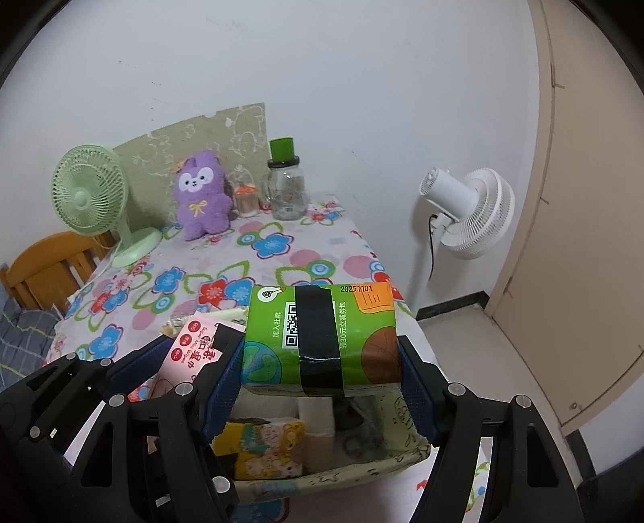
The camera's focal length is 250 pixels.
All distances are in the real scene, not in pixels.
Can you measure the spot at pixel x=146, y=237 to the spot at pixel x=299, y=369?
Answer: Approx. 25.1 inches.
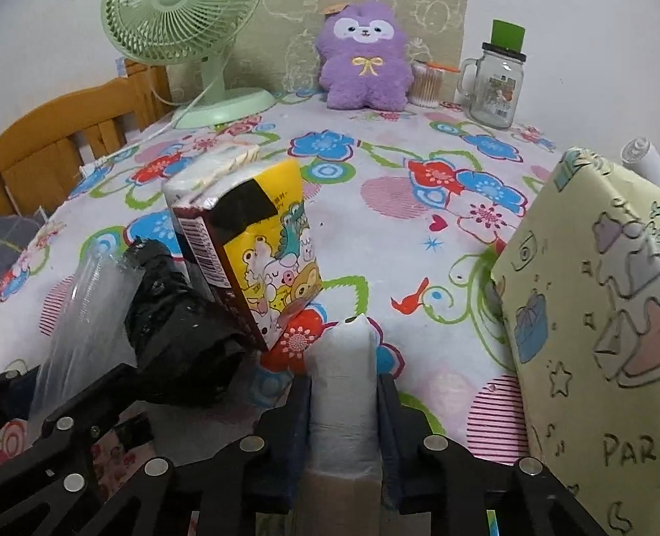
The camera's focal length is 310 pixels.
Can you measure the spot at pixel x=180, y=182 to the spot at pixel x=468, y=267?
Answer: Approx. 6.6 inches.
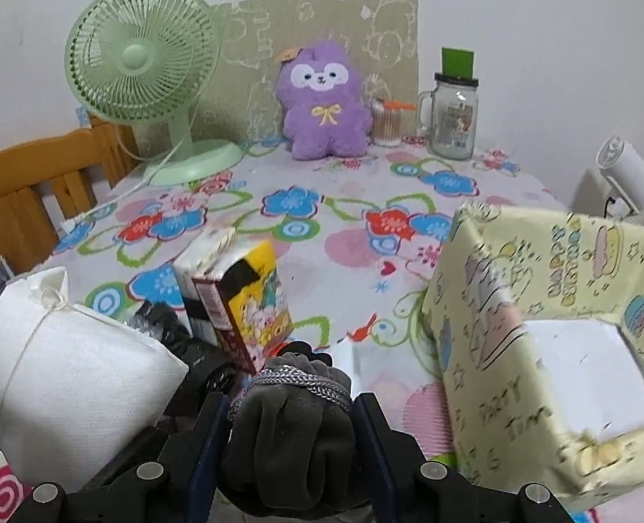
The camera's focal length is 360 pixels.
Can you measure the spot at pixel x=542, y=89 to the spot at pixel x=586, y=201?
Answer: Approx. 12.7 inches.
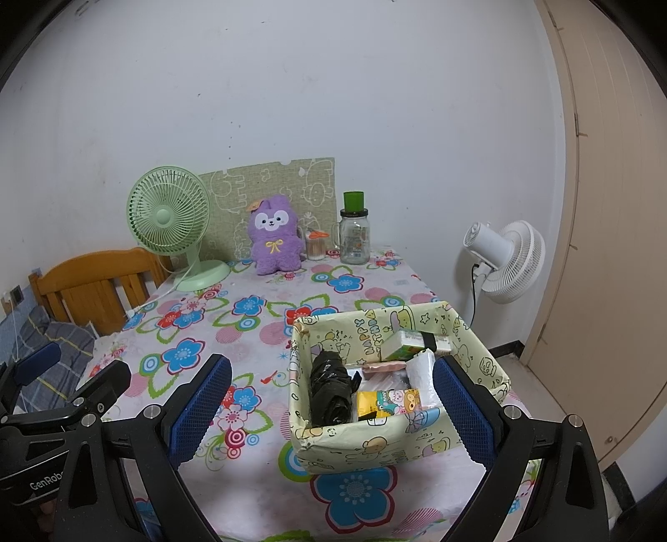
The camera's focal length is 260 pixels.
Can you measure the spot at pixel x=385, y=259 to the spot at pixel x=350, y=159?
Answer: Approx. 12.1 inches.
